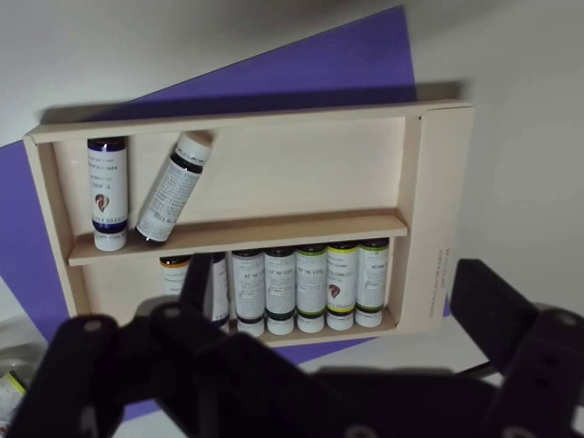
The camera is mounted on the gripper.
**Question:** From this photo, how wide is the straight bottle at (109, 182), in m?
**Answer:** approx. 0.024m

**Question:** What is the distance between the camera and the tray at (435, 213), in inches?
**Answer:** approx. 12.7in

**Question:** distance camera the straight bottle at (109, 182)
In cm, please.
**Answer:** approx. 28.6cm

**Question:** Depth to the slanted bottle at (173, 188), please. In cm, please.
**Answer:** approx. 29.7cm

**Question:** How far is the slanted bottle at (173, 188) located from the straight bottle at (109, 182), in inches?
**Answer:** approx. 1.6in

